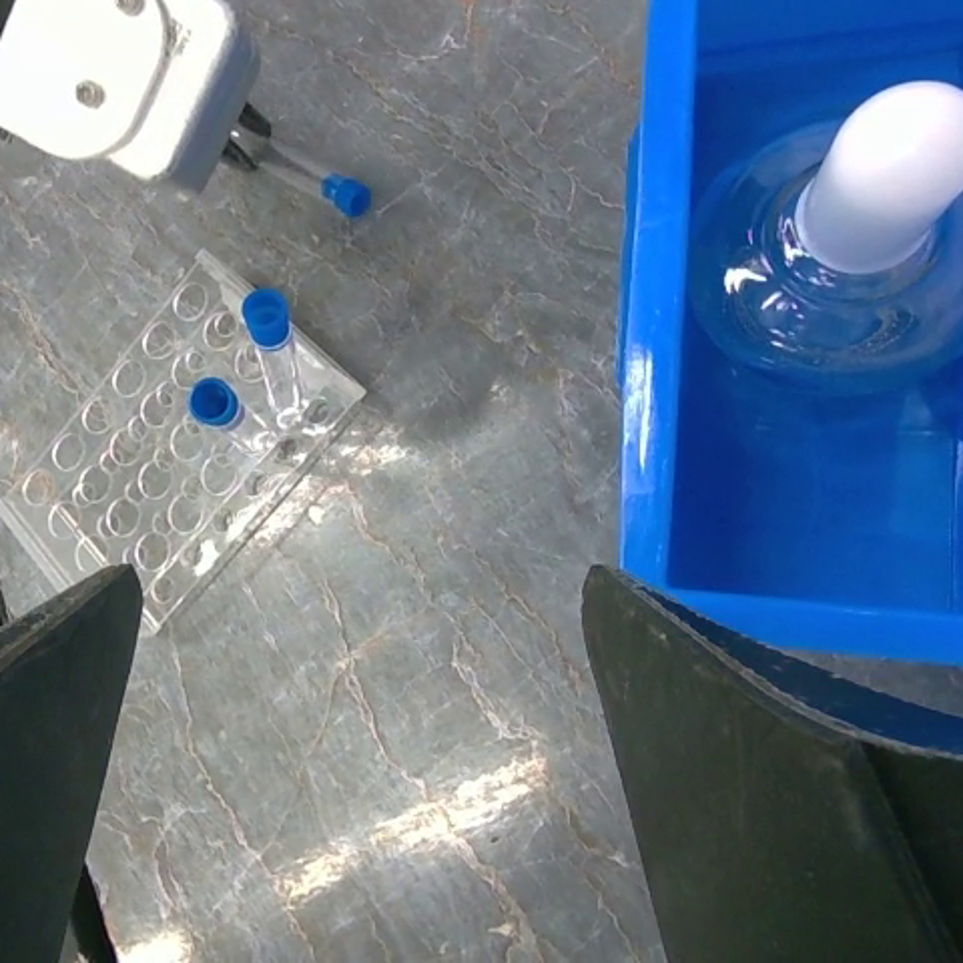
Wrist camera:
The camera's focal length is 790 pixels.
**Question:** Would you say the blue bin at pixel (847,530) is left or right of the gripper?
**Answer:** To line up with the blue bin, the gripper must shift right.

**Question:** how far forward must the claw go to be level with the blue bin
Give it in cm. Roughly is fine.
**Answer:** Looking down the gripper's axis, the fingertips are behind the blue bin by 6 centimetres.

